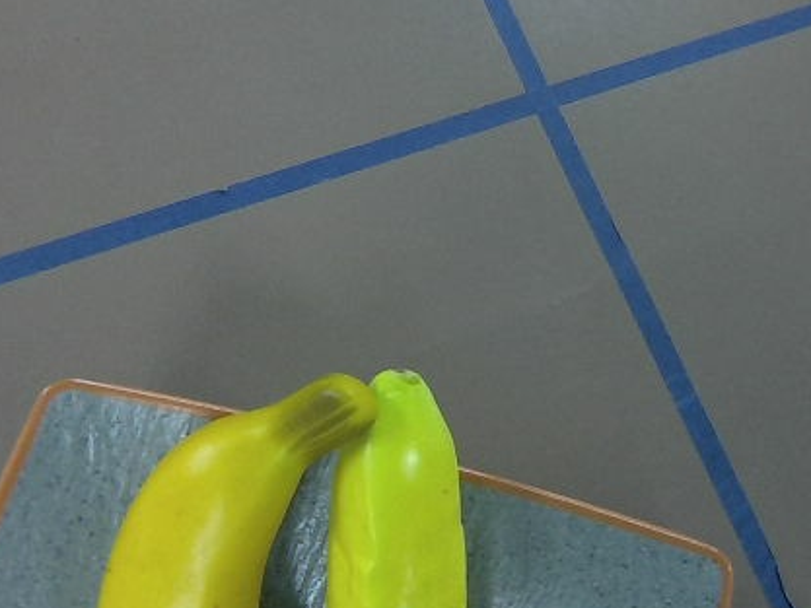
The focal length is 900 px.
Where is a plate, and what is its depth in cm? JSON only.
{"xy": [599, 607], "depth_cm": 27.2}
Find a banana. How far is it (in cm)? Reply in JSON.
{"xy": [395, 568], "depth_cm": 23.6}
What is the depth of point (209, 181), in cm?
34.7
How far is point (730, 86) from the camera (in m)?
0.396
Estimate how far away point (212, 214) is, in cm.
34.4
